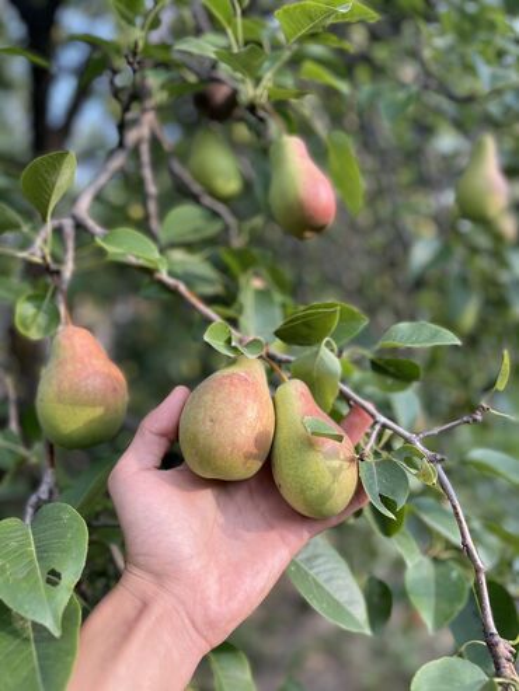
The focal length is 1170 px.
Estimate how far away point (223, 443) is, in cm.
66.0
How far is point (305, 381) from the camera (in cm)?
71.8
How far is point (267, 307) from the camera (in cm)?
82.9
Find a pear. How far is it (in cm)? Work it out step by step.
Pixel: (310, 457)
Edge pixels: (285, 383), (330, 516)
Span in pixels = √((330 − 285)² + (516 − 383)²) = 140 px
Physical span ≈ 8.1 cm
Depth = focal length × physical span ÷ span in pixels = 1170 × 8.1 ÷ 140 = 67.7 cm
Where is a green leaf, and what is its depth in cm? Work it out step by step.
Pixel: (330, 586)
Edge pixels: (303, 548), (364, 632)
Span in pixels = √((364 − 303)² + (632 − 548)²) = 104 px
Physical span ≈ 6.7 cm
Depth = focal length × physical span ÷ span in pixels = 1170 × 6.7 ÷ 104 = 75.4 cm
